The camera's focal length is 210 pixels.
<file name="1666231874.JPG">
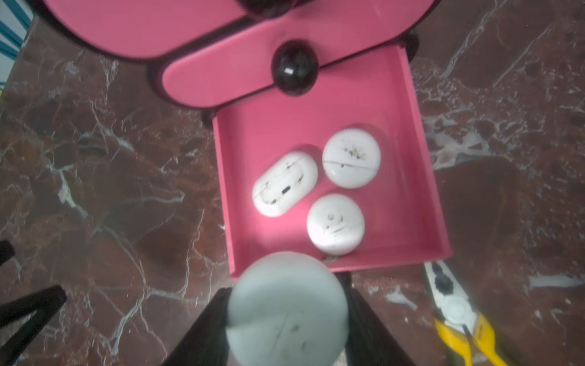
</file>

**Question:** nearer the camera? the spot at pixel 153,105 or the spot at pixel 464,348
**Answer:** the spot at pixel 464,348

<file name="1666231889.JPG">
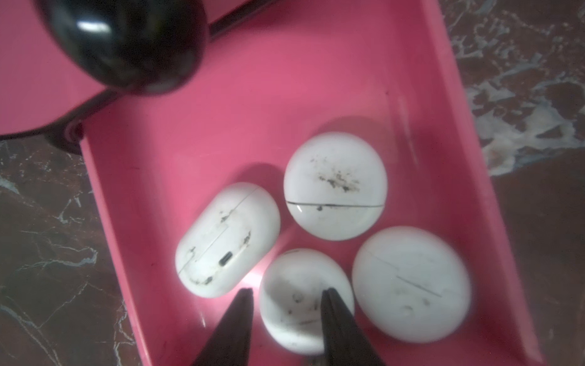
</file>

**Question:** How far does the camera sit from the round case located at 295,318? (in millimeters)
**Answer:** 101 millimeters

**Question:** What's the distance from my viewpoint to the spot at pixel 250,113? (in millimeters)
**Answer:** 123 millimeters

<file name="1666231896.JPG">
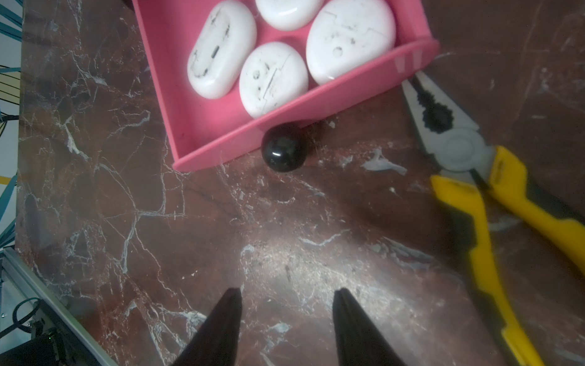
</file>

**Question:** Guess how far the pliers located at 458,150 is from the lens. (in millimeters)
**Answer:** 109 millimeters

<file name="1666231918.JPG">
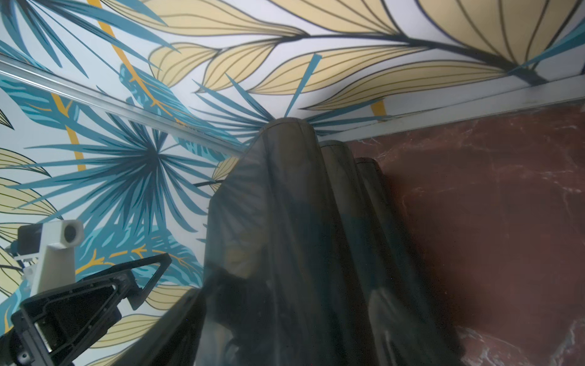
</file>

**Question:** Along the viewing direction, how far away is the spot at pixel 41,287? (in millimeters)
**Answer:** 217 millimeters

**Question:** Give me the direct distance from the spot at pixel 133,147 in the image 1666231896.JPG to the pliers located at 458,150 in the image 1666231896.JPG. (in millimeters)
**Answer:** 304 millimeters

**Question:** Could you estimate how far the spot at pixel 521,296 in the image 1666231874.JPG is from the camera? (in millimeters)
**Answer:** 176 millimeters

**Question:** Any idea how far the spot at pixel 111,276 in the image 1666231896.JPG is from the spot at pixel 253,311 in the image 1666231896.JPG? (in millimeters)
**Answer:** 227 millimeters

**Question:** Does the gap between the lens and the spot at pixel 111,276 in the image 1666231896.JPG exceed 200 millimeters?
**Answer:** yes

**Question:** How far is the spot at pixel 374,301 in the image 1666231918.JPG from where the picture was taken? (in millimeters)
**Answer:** 93 millimeters

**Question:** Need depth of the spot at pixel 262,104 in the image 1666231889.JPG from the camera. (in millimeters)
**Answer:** 122 millimeters

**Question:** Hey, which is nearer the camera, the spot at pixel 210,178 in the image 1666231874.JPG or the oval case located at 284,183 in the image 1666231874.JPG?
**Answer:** the oval case located at 284,183 in the image 1666231874.JPG

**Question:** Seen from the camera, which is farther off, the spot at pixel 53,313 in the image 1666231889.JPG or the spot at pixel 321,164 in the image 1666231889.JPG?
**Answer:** the spot at pixel 53,313 in the image 1666231889.JPG

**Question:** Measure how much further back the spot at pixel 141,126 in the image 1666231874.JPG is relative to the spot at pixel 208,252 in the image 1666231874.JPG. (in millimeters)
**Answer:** 38 millimeters

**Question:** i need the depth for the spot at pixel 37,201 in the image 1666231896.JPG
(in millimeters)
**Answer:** 366 millimeters

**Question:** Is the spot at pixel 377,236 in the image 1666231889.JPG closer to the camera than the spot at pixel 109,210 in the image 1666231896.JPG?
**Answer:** yes

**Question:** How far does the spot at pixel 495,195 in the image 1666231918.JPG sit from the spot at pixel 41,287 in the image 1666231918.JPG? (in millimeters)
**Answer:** 469 millimeters

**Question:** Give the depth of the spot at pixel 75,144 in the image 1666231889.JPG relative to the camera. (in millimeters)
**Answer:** 103 millimeters

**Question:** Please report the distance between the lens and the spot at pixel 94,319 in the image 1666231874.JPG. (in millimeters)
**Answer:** 250 millimeters

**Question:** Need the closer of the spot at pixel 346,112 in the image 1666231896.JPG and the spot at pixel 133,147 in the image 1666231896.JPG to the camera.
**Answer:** the spot at pixel 346,112 in the image 1666231896.JPG

